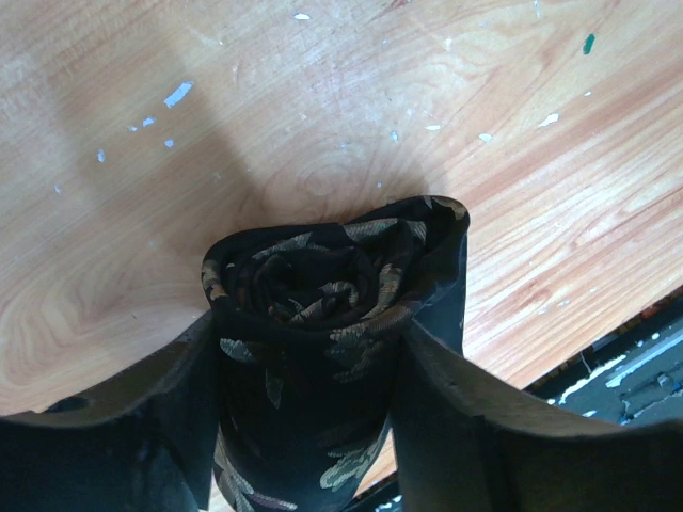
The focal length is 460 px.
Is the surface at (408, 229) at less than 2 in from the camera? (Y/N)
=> N
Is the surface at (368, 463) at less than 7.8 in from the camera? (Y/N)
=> Y
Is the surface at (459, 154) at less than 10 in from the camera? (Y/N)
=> Y
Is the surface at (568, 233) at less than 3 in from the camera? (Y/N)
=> N
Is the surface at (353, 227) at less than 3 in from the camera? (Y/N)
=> N
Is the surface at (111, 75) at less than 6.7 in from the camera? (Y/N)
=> Y
